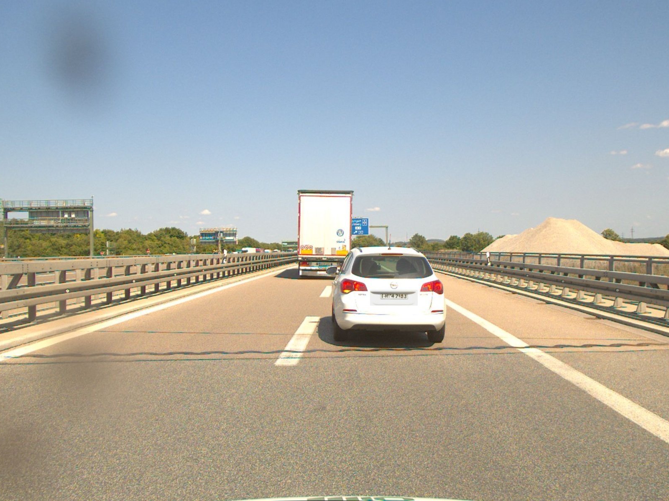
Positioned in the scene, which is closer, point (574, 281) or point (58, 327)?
point (58, 327)

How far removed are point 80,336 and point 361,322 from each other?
4.94 meters

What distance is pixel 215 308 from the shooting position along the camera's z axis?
53.7ft

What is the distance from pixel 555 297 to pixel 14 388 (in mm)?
15838

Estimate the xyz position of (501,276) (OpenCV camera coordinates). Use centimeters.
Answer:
(791, 118, 3217)

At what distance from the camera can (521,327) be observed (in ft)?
42.7

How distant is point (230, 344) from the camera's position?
1031 cm

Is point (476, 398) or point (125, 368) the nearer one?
point (476, 398)

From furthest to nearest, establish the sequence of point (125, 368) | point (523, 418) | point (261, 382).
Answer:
point (125, 368) > point (261, 382) > point (523, 418)

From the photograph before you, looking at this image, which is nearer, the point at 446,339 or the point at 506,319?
the point at 446,339

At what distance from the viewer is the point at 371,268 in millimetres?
9558

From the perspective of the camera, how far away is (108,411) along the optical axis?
20.4ft

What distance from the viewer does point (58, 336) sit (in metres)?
11.1

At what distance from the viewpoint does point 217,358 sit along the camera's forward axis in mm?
9143

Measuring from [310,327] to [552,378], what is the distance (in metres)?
5.55

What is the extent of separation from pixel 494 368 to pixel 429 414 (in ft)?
8.71

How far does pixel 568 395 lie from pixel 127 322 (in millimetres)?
8924

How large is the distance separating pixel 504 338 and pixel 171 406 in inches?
259

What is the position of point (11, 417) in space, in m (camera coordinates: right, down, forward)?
(-2.86, 1.41, 5.95)

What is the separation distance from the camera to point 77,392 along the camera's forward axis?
7085mm

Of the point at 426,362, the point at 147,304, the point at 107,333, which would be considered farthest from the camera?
the point at 147,304

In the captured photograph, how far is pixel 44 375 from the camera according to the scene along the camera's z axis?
7.87 metres

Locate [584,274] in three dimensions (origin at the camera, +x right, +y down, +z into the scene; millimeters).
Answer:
(6953, 654, 18893)
